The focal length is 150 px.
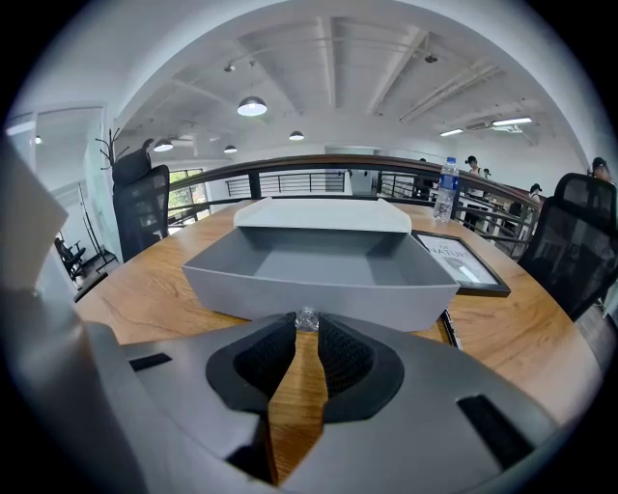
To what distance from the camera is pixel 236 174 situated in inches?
32.96

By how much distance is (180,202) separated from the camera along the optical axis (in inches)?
181.11

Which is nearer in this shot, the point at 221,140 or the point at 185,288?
the point at 185,288

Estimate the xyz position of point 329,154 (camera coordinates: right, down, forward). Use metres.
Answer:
(0.104, -0.491, 0.729)

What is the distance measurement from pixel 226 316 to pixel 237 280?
6.1 centimetres

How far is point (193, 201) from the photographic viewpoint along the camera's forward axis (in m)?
5.09

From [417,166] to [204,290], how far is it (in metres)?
1.00

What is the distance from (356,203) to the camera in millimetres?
269

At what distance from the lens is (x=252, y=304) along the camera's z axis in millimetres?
122

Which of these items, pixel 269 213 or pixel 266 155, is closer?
pixel 269 213

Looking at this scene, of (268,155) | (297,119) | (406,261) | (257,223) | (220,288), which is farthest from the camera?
(268,155)

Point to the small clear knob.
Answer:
(307,317)

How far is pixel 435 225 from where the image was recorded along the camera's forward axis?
384 millimetres

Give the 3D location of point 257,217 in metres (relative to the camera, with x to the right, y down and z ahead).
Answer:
(-0.081, -0.039, 0.211)

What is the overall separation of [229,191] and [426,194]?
7455mm

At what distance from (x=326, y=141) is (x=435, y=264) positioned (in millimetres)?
6379

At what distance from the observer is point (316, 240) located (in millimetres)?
230

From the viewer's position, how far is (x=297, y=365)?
0.319 ft
